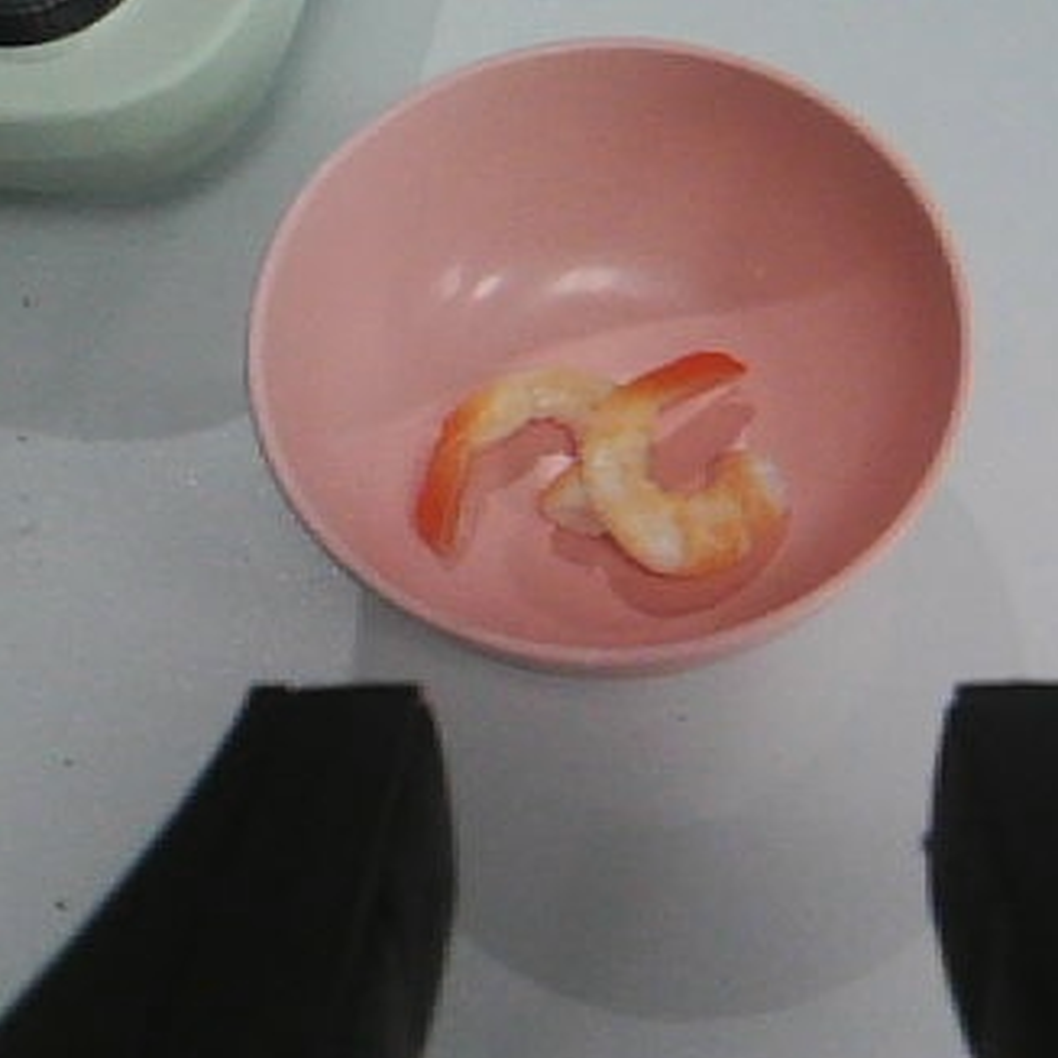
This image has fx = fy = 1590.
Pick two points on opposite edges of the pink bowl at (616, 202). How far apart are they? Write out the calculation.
Physical size: about 13.1 cm
Edge pixels: (250, 357), (965, 357)
Apparent size = 965 - 250 = 715 px
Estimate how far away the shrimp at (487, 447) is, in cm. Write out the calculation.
Physical size: about 4.6 cm
Edge pixels: (414, 518), (571, 368)
Apparent size = sqrt((571 - 414)^2 + (518 - 368)^2) = 217 px
Depth = focal length * physical size / apparent size = 1590 * 4.6 / 217 = 33.7 cm
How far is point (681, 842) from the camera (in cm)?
30.6
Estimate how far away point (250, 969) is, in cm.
8.5
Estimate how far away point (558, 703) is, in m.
0.320
